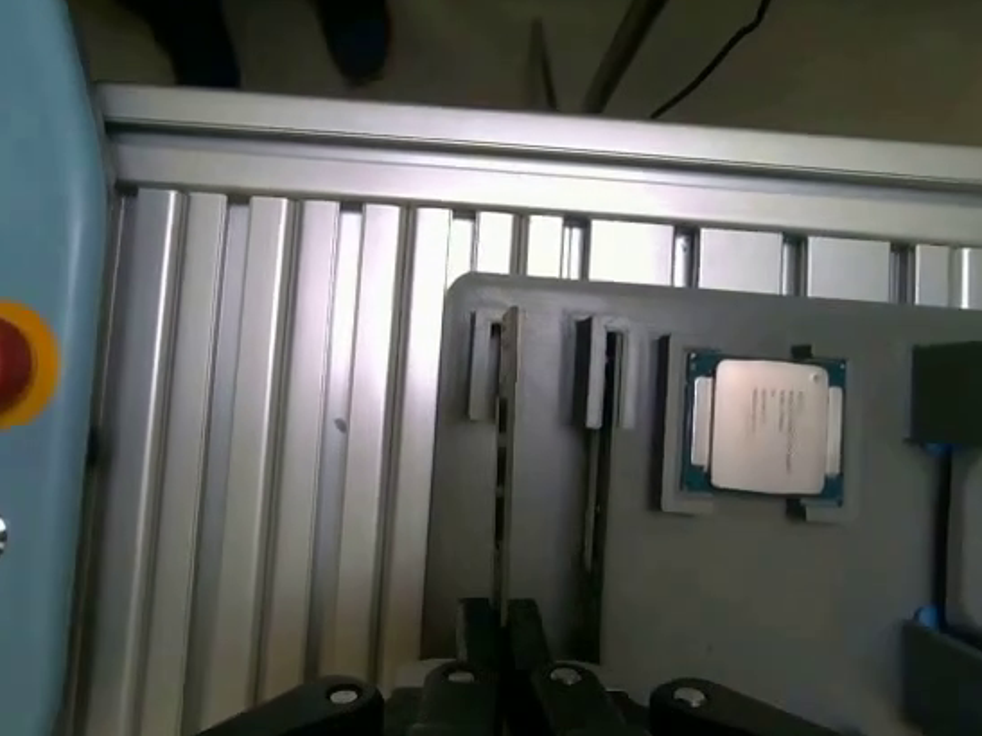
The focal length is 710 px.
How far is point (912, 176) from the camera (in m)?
0.253
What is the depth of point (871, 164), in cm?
25.3
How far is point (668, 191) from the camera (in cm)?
25.1
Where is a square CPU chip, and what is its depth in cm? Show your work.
Pixel: (762, 419)
Edges: (686, 420), (840, 430)
Span in the image = sqrt((840 - 686)**2 + (430 - 420)**2) = 154 px
Real span ~ 5.0 cm
Distance from the camera = focal length * real span / span in the image = 710 * 5.0 / 154 = 23.1 cm
